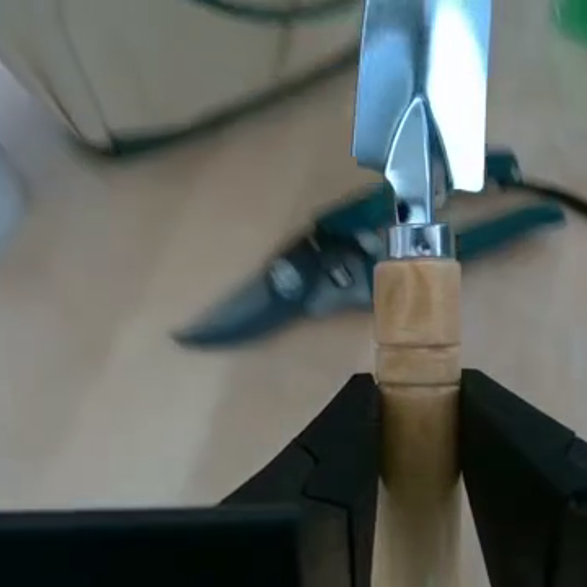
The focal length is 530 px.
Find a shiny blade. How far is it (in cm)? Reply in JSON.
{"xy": [424, 35], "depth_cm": 9.3}
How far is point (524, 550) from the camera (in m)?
0.068
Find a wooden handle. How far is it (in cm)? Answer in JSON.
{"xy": [416, 284], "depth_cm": 9.3}
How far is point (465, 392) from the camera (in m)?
0.094
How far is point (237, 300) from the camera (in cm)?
21.2
